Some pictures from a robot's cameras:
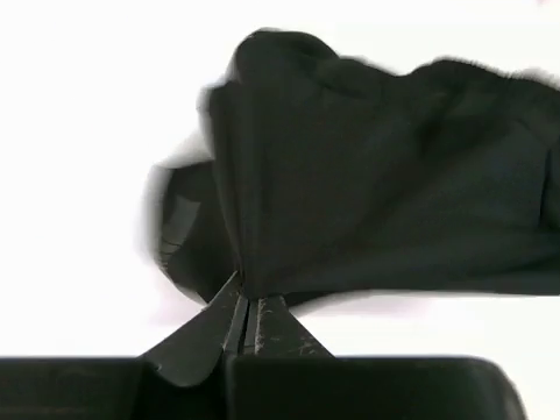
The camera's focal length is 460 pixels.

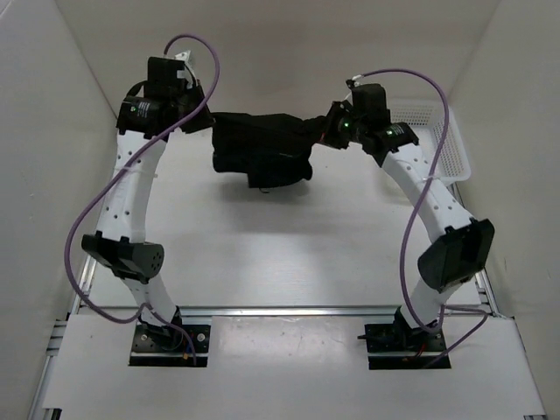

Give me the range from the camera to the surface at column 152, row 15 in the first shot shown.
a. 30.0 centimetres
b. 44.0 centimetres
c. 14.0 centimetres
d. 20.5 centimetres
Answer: b
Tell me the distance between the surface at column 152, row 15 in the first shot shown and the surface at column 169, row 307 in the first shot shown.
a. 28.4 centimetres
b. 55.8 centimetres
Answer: a
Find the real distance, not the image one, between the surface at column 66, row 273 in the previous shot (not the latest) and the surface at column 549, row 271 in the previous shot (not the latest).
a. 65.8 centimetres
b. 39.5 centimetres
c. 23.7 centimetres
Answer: b
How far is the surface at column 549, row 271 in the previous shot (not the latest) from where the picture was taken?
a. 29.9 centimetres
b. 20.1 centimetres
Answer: a
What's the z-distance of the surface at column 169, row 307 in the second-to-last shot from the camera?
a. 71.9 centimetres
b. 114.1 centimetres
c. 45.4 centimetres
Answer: c
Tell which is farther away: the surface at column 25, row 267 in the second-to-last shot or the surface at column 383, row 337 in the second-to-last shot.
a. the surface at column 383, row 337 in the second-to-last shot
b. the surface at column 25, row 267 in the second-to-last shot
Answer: a
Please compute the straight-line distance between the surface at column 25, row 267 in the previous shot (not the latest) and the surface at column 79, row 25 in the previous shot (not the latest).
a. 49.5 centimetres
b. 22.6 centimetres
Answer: b
